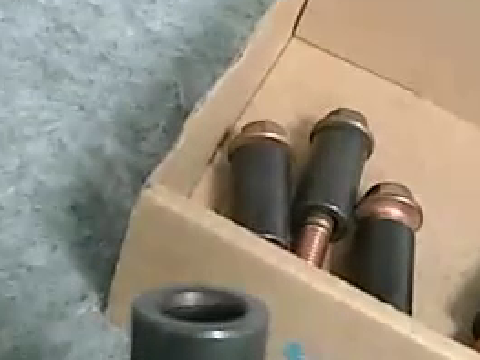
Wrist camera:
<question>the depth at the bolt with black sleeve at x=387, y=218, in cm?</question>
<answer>23.9</answer>
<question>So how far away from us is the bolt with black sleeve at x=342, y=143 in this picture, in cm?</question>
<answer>25.2</answer>
